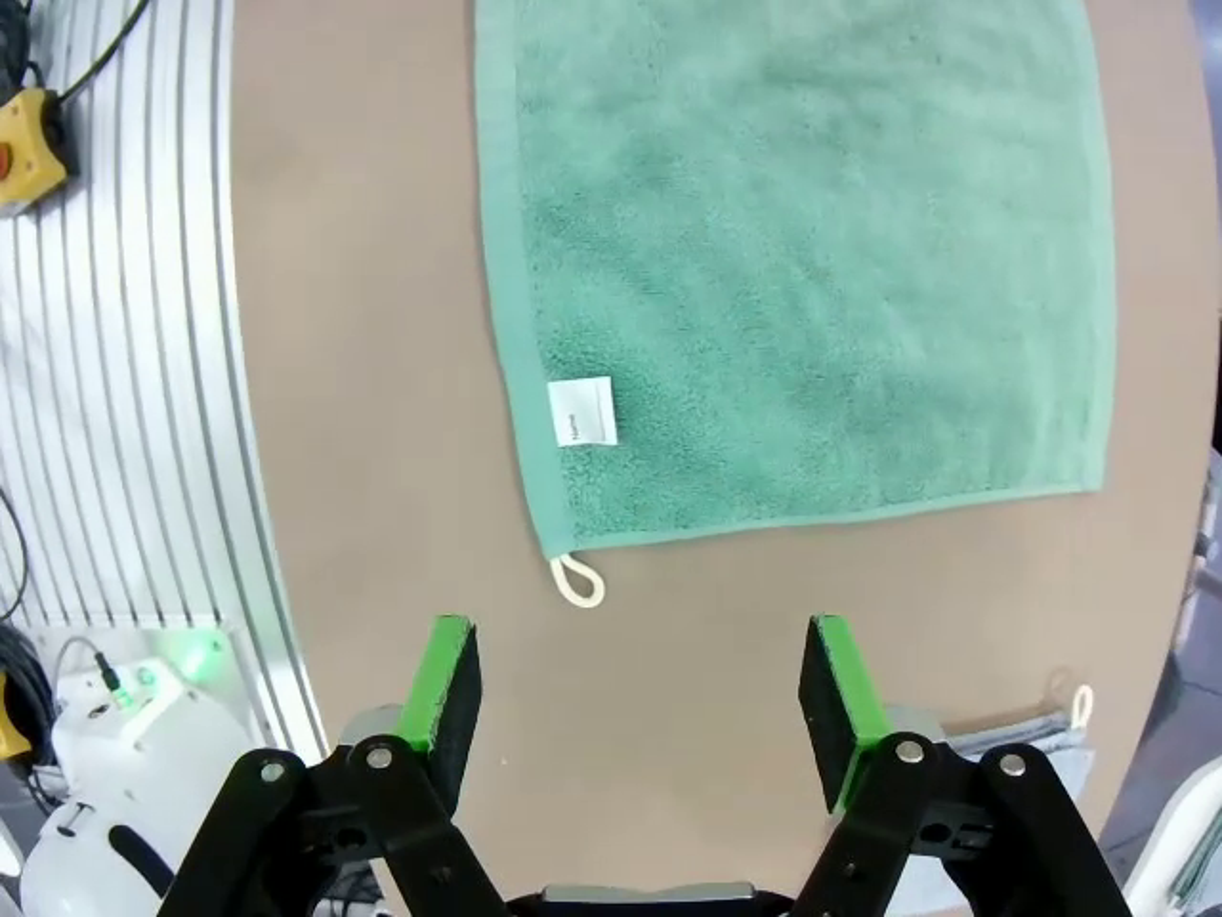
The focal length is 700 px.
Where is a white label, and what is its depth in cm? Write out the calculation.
Location: (583, 409)
Edge pixels: (578, 380), (586, 443)
Apparent size = √((586 - 578)² + (443 - 380)²) = 64 px
Physical size ≈ 2.9 cm
Depth = focal length · physical size / apparent size = 700 · 2.9 / 64 = 31.7 cm
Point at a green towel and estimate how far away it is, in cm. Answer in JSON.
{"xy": [816, 220], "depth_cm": 30.4}
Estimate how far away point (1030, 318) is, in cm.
32.4
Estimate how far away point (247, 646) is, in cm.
49.0
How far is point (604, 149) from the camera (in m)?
0.290
